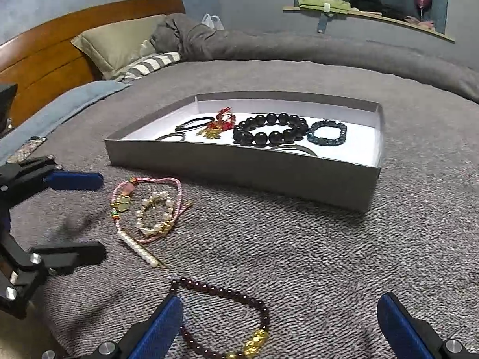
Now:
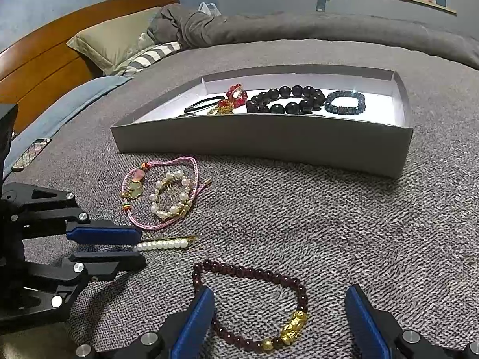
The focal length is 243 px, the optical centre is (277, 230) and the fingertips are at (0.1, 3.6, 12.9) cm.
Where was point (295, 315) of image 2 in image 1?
[257, 333]
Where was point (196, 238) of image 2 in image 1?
[175, 256]
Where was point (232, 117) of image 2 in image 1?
[216, 146]
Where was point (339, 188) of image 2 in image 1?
[308, 220]
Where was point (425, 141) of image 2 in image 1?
[399, 176]
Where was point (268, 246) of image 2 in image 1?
[239, 269]
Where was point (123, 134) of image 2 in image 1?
[116, 148]
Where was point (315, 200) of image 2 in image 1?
[285, 230]
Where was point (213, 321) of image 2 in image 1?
[182, 333]
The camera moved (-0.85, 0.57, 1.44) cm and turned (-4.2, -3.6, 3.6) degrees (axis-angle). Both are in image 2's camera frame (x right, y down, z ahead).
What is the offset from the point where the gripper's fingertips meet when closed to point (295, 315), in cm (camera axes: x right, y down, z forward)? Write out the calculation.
Match in image 1: (257, 333)
Lens distortion: small
Corrected for the turn = (257, 333) rotated by (4.2, 3.6, -3.6) degrees = (278, 313)
Parallax in x = 278 − 295 = -17 px
Pixels from centre = 278 − 277 = 1 px
Depth = (focal length × move right − pixels from centre × move ahead) / parallax = (243 × (-0.85) − 1 × 1.44) / (-17) = (-206.55 − 1.44) / (-17) = -207.99 / (-17) = 12.2 cm
Right of the camera ≈ 0.9 cm
Down from the camera ≈ 4.5 cm
From the fingertips = (right, down, depth) − fingertips = (0.9, 4.5, 12.2) − (0.1, 3.6, 12.9) = (0.8, 0.9, -0.7) cm
If I closed now, would that point be between the fingertips? yes
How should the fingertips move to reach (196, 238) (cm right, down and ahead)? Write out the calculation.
Match in image 1: (175, 256)
Lens distortion: small
Corrected for the turn = (175, 256) rotated by (4.2, 3.6, -3.6) degrees = (194, 243)
Parallax in y = 243 − 238 = 5 px, too small to triangulate
Depth by eye ≈ 15.8 cm
Right of the camera ≈ -5.4 cm
Down from the camera ≈ 0.6 cm
From the fingertips = (right, down, depth) − fingertips = (-5.4, 0.6, 15.8) − (0.1, 3.6, 12.9) = (-5.5, -3.0, 2.9) cm
If I closed now, would that point be between the fingertips? no
